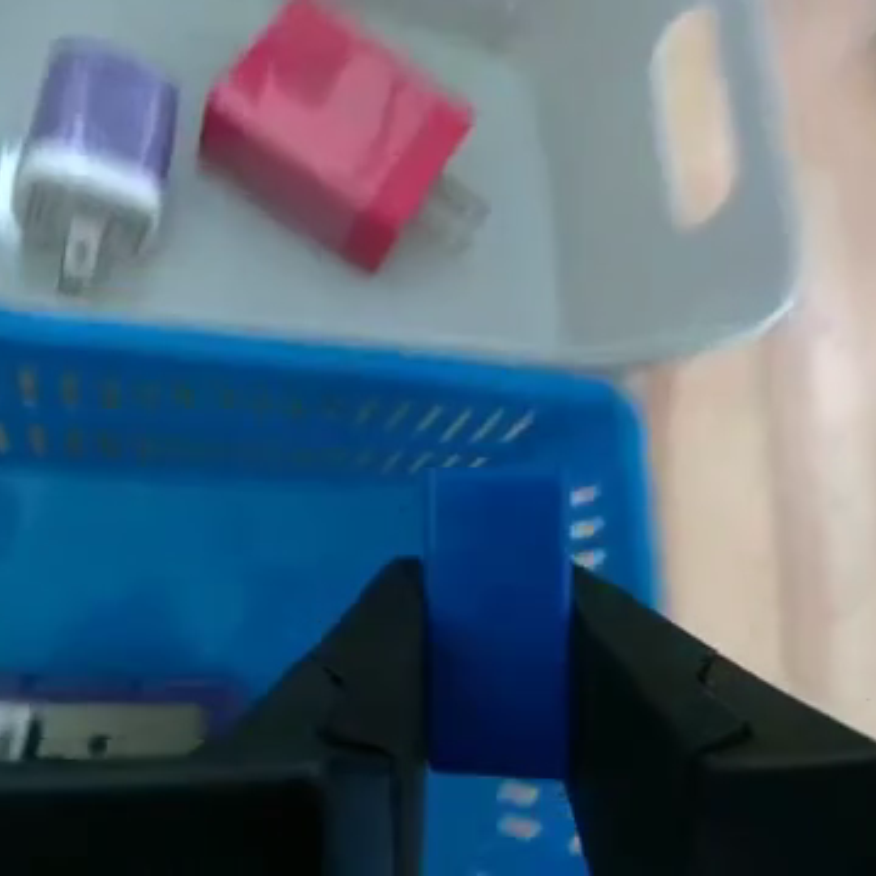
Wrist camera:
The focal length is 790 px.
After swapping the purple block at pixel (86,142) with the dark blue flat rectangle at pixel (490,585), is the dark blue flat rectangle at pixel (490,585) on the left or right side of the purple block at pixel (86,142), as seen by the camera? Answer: Left
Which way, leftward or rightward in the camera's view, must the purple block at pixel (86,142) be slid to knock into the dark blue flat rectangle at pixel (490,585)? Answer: Rightward
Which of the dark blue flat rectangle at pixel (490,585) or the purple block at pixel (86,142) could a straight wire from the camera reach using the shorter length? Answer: The dark blue flat rectangle
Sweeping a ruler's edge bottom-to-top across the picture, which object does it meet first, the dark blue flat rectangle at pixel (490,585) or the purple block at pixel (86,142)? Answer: The dark blue flat rectangle
